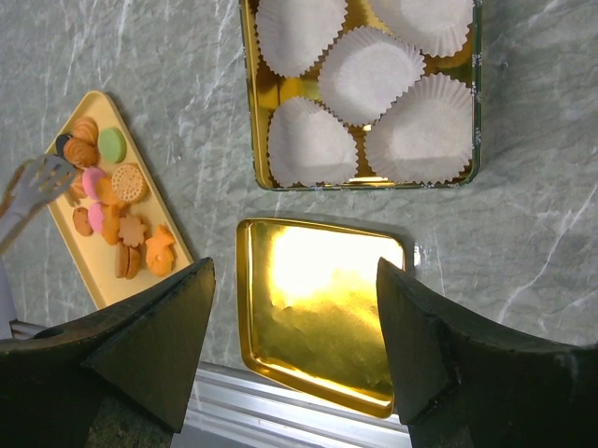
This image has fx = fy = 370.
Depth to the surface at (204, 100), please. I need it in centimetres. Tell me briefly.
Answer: Close to 38.6 cm.
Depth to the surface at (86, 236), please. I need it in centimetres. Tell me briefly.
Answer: Close to 53.2 cm.
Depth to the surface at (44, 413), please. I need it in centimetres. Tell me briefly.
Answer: Close to 5.7 cm.
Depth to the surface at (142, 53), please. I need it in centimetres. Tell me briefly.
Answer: Close to 41.7 cm.
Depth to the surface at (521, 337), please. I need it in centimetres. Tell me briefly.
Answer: Close to 7.3 cm.
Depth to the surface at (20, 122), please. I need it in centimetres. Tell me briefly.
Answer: Close to 57.0 cm.
